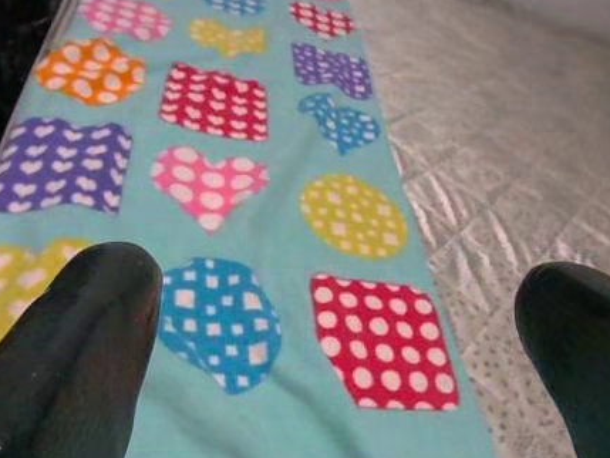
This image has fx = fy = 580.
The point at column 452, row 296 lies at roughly 65.2 centimeters from the camera.
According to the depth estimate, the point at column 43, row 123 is 61.6 centimeters from the camera.
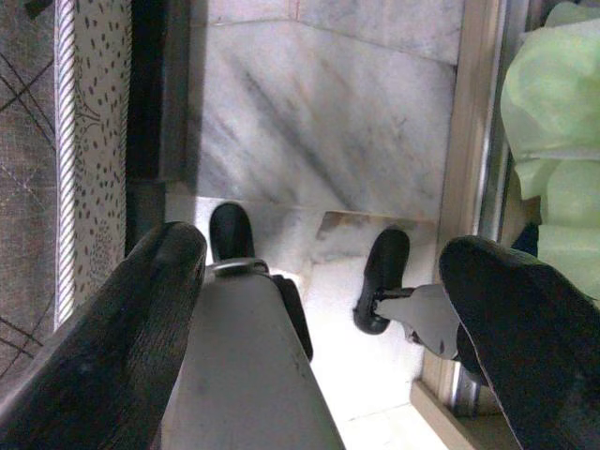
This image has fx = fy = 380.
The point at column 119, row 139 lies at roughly 36.6 centimeters from the camera.
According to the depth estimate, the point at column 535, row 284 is 6.9 centimeters from the camera.
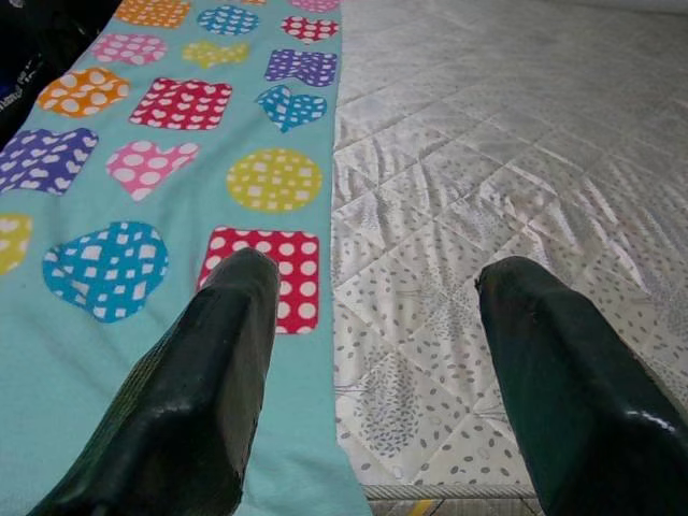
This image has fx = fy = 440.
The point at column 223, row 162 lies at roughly 63.9 centimeters from the camera.
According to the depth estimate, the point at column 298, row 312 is 49.2 centimeters from the camera.
